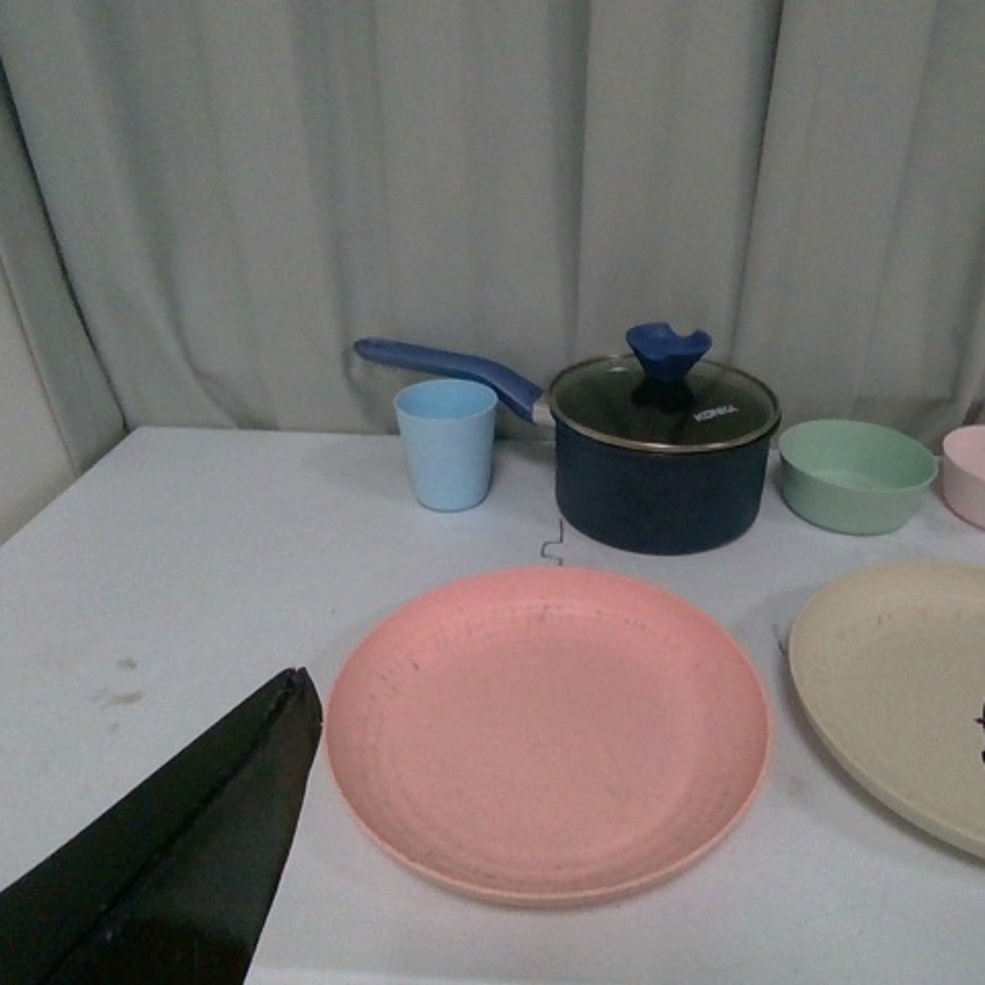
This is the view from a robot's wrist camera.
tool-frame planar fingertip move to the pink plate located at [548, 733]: left: 0.6 inches, then down: 10.0 inches
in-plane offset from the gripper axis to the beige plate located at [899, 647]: right: 7.8 inches, then down: 10.0 inches
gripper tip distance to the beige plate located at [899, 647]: 17.6 inches
